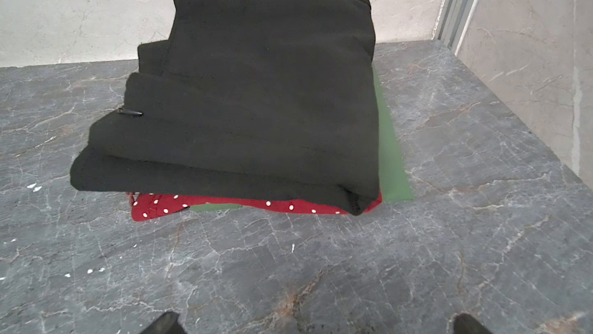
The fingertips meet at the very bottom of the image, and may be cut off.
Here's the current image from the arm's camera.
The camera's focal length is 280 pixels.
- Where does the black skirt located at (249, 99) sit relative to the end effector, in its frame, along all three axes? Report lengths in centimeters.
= left by 5.4 / up by 4.0 / forward by 13.7
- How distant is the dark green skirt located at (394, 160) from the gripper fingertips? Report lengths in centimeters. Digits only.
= 18.2
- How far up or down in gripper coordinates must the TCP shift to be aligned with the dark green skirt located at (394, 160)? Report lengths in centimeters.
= down by 2.0
